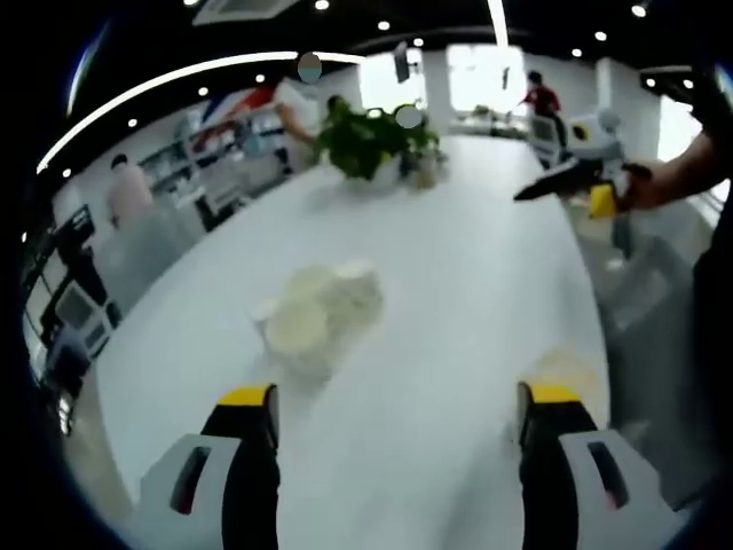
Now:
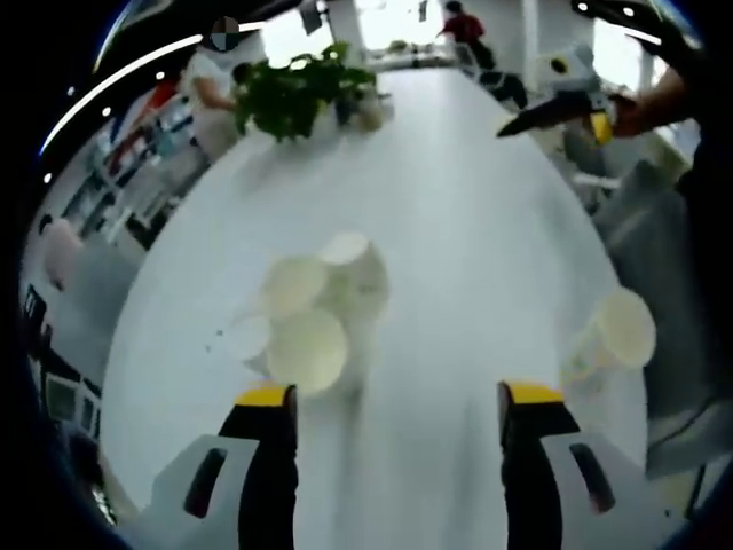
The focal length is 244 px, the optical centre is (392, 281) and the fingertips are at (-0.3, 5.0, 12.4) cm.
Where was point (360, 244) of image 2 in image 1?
[363, 268]
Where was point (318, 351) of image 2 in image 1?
[303, 327]
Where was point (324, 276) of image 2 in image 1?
[328, 283]
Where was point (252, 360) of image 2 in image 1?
[259, 321]
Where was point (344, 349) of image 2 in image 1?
[320, 333]
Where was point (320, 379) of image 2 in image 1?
[295, 344]
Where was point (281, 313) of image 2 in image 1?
[289, 298]
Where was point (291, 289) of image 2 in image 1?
[304, 285]
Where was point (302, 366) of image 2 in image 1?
[289, 334]
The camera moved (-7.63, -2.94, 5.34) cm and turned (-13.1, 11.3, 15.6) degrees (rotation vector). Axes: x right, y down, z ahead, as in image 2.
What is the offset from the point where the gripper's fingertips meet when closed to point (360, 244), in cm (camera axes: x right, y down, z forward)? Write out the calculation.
In image 1: (363, 268)
Lens distortion: small
Without the rotation = (363, 268) rotated by (13.1, -11.3, -15.6) degrees = (300, 225)
Disparity in x = 300 − 360 = -60 px
Pixels from centre = 300 − 392 = -92 px
Depth = (focal length × move right − pixels from centre × move ahead) ÷ disparity = (244 × (-7.63) − (-92) × 5.34) ÷ (-60) = (-1861.72 − (-491.28)) ÷ (-60) = -1370.44 ÷ (-60) = 22.8 cm
Right of the camera = (x − centre x) × depth ÷ focal length = (360 − 392) × 22.8 ÷ 244 = -3.0 cm
Down from the camera = (y − centre y) × depth ÷ focal length = (244 − 281) × 22.8 ÷ 244 = -3.5 cm
From the fingertips = (right, down, depth) − fingertips = (-3.0, -3.5, 22.8) − (-0.3, 5.0, 12.4) = (-2.7, -8.5, 10.4) cm
Would the fingertips close on that exact spot? no
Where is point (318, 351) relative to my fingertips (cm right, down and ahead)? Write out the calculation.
In image 1: (303, 327)
Lens distortion: small
Without the rotation = (303, 327) rotated by (13.1, -11.3, -15.6) degrees = (257, 303)
Disparity in x = 257 − 318 = -61 px
Pixels from centre = 257 − 392 = -135 px
Depth = (focal length × move right − pixels from centre × move ahead) ÷ disparity = (244 × (-7.63) − (-135) × 5.34) ÷ (-61) = (-1861.72 − (-720.9)) ÷ (-61) = -1140.82 ÷ (-61) = 18.7 cm
Right of the camera ≈ -5.9 cm
Down from the camera ≈ 5.6 cm
From the fingertips = (right, down, depth) − fingertips = (-5.9, 5.6, 18.7) − (-0.3, 5.0, 12.4) = (-5.6, 0.6, 6.3) cm
Would the fingertips close on that exact spot? no
